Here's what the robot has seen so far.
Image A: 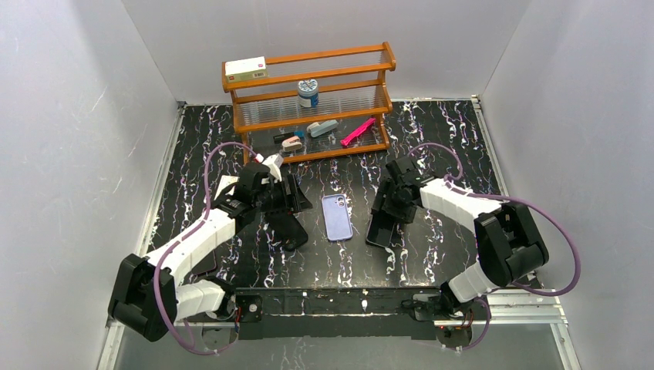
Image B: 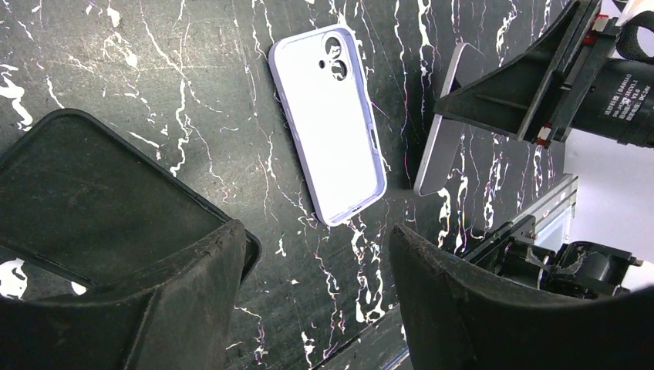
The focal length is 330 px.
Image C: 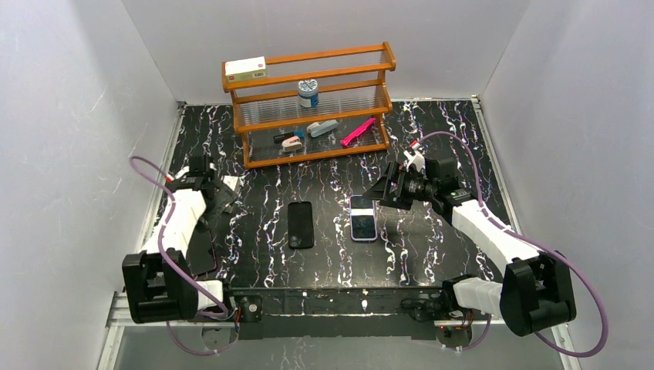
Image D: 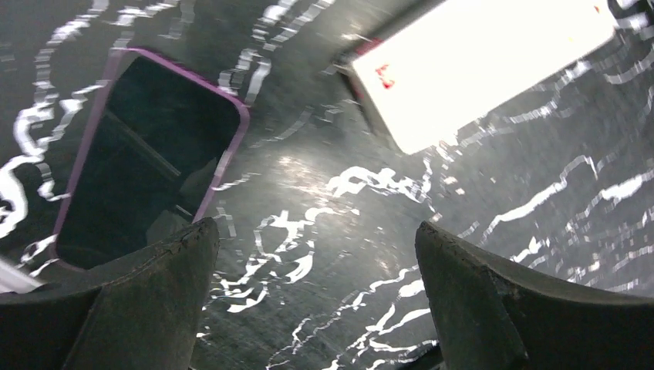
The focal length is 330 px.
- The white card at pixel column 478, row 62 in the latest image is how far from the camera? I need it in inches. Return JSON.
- {"result_in": 6.0}
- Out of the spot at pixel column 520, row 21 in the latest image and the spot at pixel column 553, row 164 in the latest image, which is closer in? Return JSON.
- {"result": "spot at pixel column 520, row 21 in the latest image"}
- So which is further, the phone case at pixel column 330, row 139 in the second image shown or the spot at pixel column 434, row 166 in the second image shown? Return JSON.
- {"result": "spot at pixel column 434, row 166 in the second image shown"}
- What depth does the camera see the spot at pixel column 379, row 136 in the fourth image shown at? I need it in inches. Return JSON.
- {"result_in": 7.8}
